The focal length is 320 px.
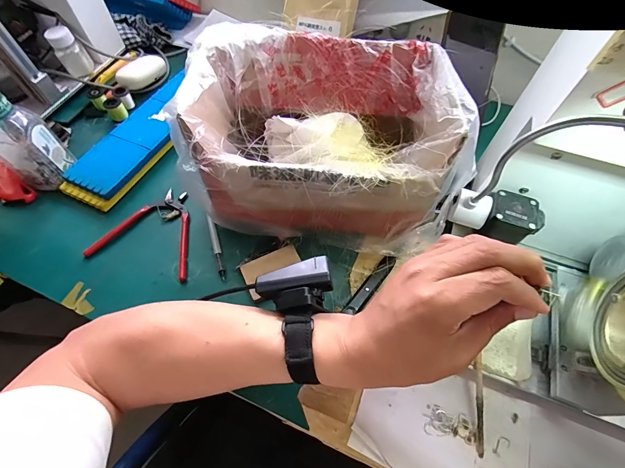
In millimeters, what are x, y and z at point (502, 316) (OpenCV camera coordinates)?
(139, 61, 232)

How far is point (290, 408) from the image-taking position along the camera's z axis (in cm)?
32.6

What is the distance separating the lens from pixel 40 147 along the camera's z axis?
407 mm

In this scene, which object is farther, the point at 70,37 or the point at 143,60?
the point at 143,60

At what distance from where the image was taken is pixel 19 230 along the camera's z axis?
16.26 inches

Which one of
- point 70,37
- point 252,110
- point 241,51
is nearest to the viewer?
point 241,51

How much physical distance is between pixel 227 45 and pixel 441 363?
382mm

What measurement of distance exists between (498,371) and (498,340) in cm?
3.2

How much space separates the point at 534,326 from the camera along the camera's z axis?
1.157 ft

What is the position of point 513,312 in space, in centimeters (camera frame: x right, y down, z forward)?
(14.6, 5.7, 23.0)

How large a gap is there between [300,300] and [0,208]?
45.0 centimetres

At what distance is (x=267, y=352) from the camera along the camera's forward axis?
258 millimetres

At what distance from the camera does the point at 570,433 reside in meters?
0.309

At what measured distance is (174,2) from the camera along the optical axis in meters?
0.603

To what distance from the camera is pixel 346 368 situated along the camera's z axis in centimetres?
24.8

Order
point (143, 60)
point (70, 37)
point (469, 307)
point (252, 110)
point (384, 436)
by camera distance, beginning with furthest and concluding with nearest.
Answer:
point (143, 60) → point (70, 37) → point (252, 110) → point (384, 436) → point (469, 307)

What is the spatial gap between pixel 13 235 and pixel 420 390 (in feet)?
1.734

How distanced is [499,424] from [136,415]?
460mm

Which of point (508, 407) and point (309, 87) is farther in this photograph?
point (309, 87)

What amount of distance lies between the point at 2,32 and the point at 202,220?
375 millimetres

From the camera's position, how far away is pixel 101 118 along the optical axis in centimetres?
53.5

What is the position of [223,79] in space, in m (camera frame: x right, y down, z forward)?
(-0.103, -0.180, 0.370)

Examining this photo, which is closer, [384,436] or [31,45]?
[384,436]
